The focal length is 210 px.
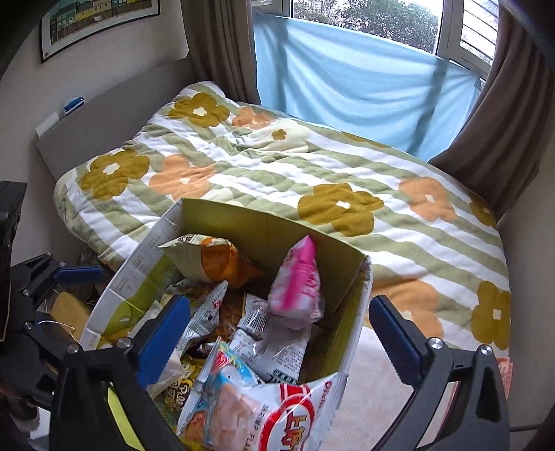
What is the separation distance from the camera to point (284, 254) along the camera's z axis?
25.5 cm

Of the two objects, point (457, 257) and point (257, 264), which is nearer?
point (257, 264)

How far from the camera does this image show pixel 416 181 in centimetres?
75.5

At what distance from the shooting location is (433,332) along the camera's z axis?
1.382ft

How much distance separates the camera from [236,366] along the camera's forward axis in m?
0.15

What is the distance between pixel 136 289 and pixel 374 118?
4.486 ft

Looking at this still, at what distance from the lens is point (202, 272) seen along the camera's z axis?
23.2 cm

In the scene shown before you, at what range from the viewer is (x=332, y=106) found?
43.86 inches

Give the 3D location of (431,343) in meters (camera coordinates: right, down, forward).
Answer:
(0.064, 0.044, 0.062)

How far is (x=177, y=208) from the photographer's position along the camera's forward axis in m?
0.26

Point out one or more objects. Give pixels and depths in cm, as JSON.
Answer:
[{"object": "open cardboard box", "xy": [146, 257], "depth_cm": 22.9}, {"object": "pink-and-white candy bag", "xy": [298, 281], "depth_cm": 19.4}, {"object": "blue cloth", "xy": [347, 80], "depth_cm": 94.2}, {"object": "orange bread packet", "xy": [215, 257], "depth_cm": 22.2}, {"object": "shrimp flake bag", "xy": [250, 406], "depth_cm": 10.9}, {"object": "pale floor", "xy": [375, 382], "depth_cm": 23.1}]

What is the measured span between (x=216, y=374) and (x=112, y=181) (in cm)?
81.3

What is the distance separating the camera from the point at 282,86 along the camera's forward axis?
1.14m

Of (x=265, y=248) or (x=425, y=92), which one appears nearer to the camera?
(x=265, y=248)

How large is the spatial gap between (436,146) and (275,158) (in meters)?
1.03

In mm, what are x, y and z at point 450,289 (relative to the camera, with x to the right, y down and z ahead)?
(536, 165, 484)

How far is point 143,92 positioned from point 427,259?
1.52m

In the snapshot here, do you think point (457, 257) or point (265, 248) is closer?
point (265, 248)
